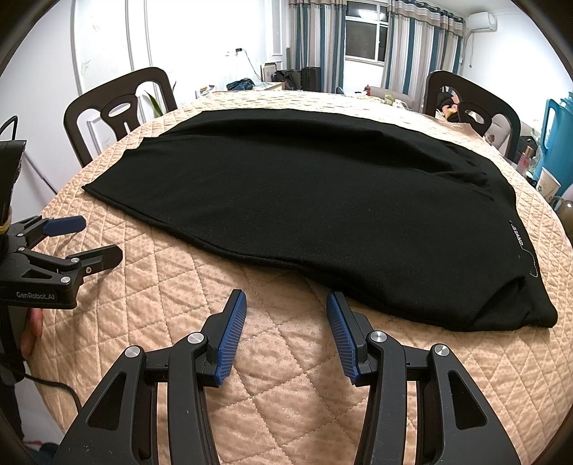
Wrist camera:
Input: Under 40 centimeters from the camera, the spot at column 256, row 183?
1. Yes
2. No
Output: 1.
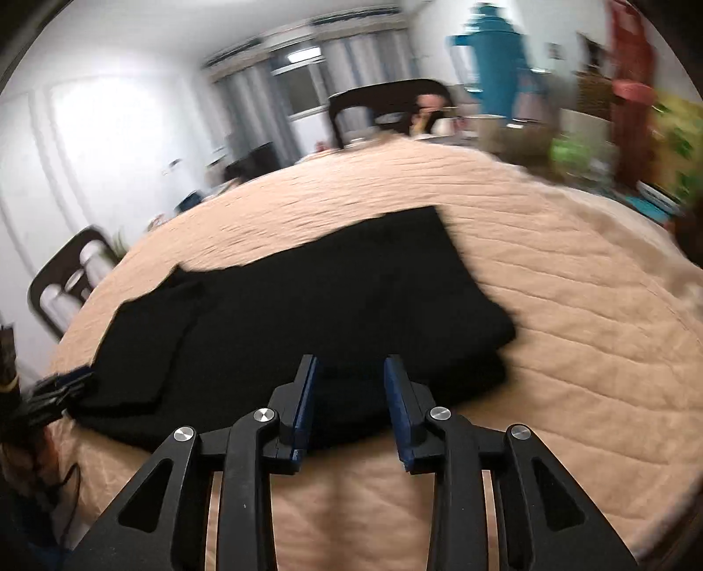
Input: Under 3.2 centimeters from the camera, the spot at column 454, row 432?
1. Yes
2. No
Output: 2.
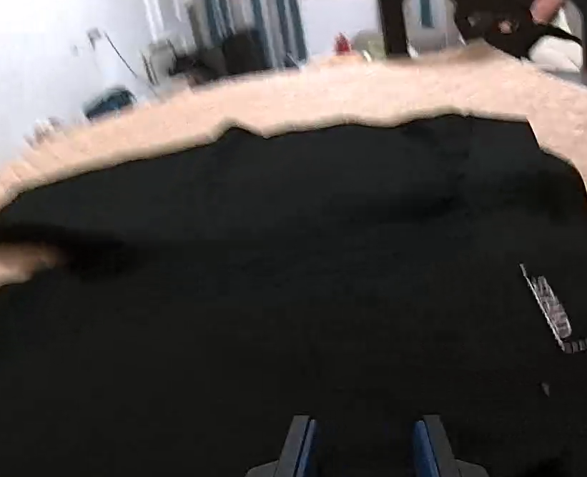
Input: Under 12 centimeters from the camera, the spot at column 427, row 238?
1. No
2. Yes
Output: 1.
